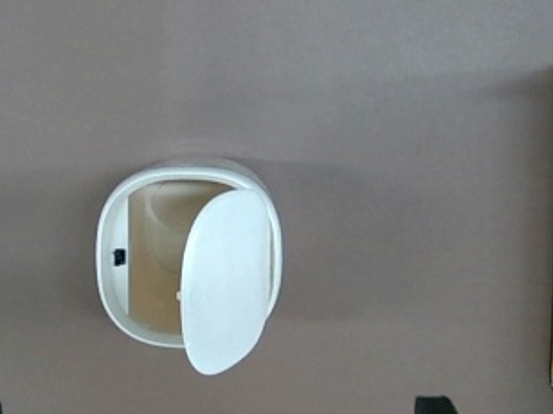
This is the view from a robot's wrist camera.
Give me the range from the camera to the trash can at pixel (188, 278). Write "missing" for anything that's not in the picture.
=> roughly 427 millimeters
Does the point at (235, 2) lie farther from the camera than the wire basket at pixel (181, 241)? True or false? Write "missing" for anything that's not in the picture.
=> missing
